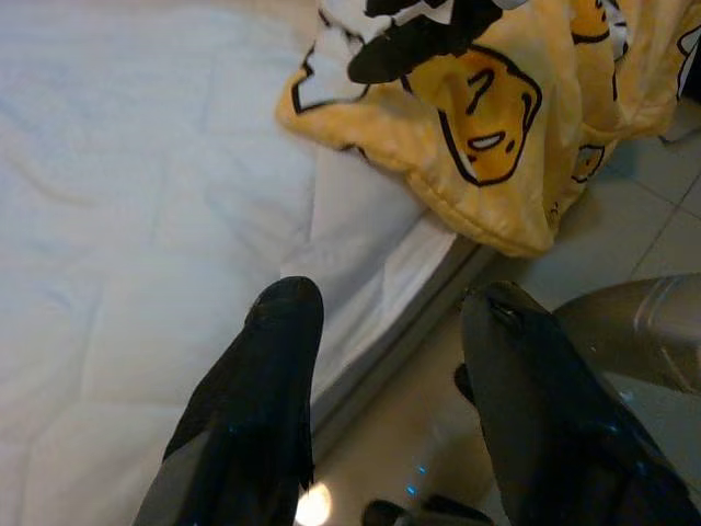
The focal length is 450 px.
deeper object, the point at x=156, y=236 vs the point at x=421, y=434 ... point at x=421, y=434
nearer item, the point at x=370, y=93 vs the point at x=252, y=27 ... point at x=370, y=93
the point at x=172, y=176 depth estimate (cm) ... 35.4
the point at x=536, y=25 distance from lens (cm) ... 39.2
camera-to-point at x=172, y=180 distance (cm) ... 35.3
